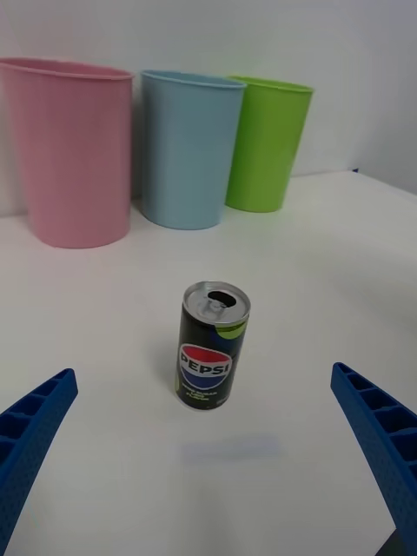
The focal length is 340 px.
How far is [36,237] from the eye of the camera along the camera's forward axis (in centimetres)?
50.1

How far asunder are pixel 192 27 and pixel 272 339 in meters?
0.527

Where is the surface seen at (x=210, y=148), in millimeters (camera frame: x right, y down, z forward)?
(5, -197, 508)

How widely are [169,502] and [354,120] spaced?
0.978 m

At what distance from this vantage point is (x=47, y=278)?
0.428 meters

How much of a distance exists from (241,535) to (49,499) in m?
0.131

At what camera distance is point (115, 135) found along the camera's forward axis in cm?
43.5

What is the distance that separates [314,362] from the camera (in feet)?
1.174

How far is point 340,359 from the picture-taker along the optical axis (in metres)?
0.366

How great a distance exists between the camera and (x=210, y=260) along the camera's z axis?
507mm

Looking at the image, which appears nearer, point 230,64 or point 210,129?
point 210,129

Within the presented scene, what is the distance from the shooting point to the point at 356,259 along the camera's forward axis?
0.558m

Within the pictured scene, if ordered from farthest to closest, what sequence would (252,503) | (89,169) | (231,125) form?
(231,125) > (89,169) > (252,503)

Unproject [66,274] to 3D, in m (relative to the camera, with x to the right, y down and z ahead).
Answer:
(-0.181, -0.006, 0.437)

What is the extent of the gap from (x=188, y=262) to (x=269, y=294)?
0.126 m

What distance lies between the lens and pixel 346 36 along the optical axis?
29.22 inches

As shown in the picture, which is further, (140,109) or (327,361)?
(140,109)

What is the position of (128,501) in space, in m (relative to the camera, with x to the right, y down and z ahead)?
(-0.054, 0.153, 0.232)

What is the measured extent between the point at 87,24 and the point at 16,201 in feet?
0.925

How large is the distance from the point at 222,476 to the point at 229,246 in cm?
35.9

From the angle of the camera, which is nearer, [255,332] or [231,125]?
[255,332]

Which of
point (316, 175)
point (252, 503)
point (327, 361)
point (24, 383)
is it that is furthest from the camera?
point (316, 175)

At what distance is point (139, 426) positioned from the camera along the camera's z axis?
0.915ft
